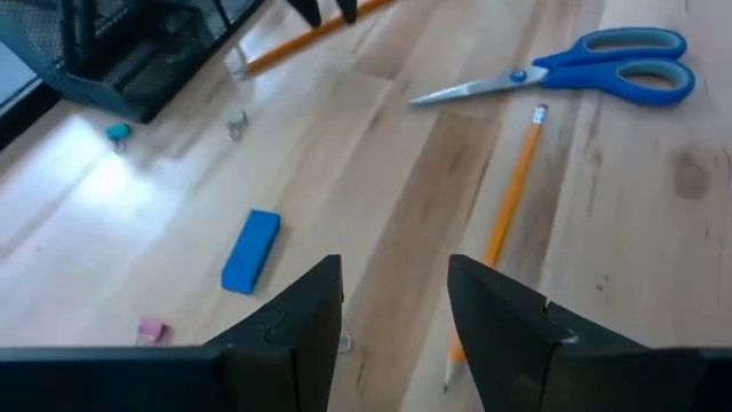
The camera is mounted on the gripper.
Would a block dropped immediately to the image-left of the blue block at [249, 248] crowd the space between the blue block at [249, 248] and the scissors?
no

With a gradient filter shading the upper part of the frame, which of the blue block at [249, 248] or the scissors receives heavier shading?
the scissors

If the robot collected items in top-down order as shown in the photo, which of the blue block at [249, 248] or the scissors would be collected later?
the blue block

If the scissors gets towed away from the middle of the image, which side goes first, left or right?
right

